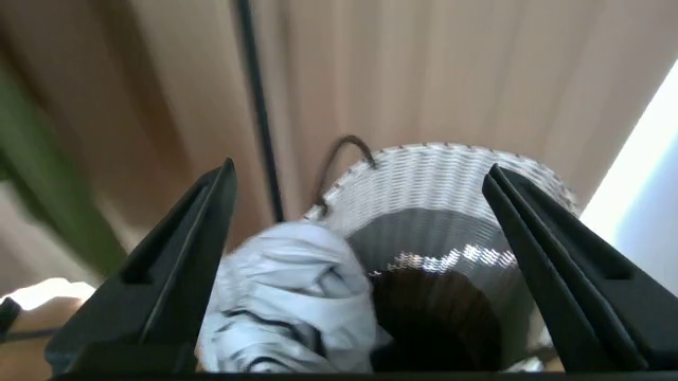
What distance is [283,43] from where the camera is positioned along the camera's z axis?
55.7 cm

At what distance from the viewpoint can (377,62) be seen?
0.628 m

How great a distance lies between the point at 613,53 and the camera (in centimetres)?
61.3

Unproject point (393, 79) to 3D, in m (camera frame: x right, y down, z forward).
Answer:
(0.106, -0.212, 0.654)

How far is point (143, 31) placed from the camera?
0.507 m

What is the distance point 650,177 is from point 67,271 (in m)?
1.297

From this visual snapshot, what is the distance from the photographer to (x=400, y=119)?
2.294 ft

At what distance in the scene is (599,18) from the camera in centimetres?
57.5

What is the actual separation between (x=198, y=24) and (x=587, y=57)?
670 mm

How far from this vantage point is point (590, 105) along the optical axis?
679 mm

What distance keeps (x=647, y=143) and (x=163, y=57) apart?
92.6 centimetres

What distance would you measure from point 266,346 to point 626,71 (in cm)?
77.8

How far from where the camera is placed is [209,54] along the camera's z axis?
1.779ft

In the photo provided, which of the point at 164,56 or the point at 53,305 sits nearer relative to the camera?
the point at 164,56

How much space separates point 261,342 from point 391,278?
469 mm

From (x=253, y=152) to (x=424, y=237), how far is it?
1.276 feet

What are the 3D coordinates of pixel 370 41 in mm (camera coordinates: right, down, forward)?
(56, -262, 602)

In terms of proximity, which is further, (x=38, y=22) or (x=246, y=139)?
(x=246, y=139)

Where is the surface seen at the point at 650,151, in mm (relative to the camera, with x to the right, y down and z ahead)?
(636, -80, 693)

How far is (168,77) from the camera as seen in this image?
555 millimetres
